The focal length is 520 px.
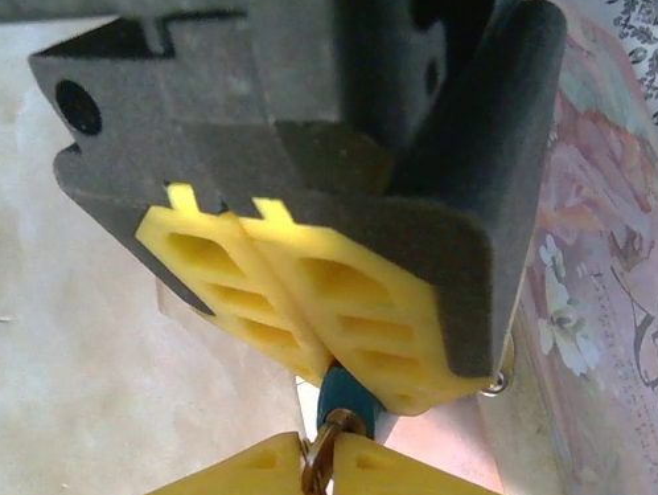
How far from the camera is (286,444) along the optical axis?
0.084m

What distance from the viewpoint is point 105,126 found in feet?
0.164

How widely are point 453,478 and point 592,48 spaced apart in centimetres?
20.2

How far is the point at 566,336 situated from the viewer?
12.7cm

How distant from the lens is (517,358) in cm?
11.6

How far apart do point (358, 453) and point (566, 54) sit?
16.8 centimetres

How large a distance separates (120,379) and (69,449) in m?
0.021

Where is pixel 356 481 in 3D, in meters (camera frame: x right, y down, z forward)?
(0.004, 0.033, 0.073)

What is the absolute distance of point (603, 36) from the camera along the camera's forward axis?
233 mm

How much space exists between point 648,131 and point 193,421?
0.227 m

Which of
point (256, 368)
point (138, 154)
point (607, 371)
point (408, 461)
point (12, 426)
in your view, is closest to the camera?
point (138, 154)

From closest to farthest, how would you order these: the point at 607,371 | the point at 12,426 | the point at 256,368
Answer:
1. the point at 12,426
2. the point at 607,371
3. the point at 256,368

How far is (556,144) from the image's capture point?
160 millimetres

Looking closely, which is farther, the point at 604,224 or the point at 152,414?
the point at 604,224

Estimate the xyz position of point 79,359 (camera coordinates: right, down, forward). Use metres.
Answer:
(-0.064, 0.029, 0.130)

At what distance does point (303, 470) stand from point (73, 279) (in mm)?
90

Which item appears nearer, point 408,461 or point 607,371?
point 408,461

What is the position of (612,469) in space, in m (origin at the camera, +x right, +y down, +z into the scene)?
(0.067, 0.053, 0.122)

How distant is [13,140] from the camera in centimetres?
13.6

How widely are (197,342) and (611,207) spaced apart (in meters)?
0.143

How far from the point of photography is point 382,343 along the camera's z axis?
0.066 meters

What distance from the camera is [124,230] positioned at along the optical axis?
0.212ft

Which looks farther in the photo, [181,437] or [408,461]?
[181,437]
